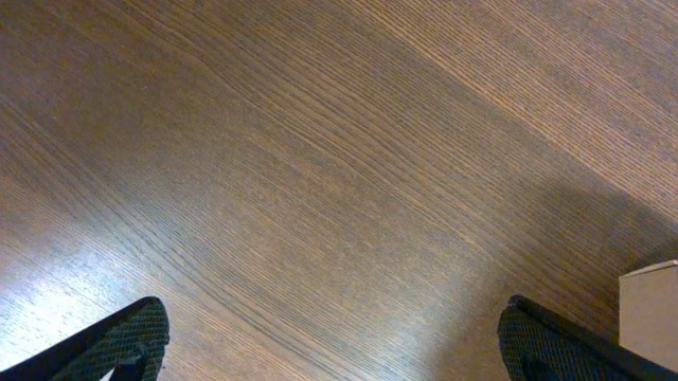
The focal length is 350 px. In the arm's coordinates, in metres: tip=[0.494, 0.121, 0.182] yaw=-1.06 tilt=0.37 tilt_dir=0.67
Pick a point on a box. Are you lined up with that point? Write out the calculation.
Box: pixel (648, 286)
Spot straight below the gripper: (353, 210)
Offset right in the image ≈ 0.212 m
Offset up in the image ≈ -0.044 m
Image right, in the arm's axes = (cos(yaw), sin(yaw)) = (cos(-1.06), sin(-1.06)) = (0.489, -0.872)
Image up, in the arm's axes = (-sin(yaw), cos(yaw)) = (0.872, 0.489)
Move = offset right * image right + offset up * image up = 0.212 * (0.489, -0.872) + (-0.044) * (0.872, 0.489) = (0.065, -0.206) m
Target = tip + move = (0.494, 0.121) + (0.065, -0.206) = (0.559, -0.085) m
Distance to move = sqrt(0.065^2 + (-0.206)^2) = 0.216 m
Lined up (within 0.02 m)? 0.216 >= 0.02, so no
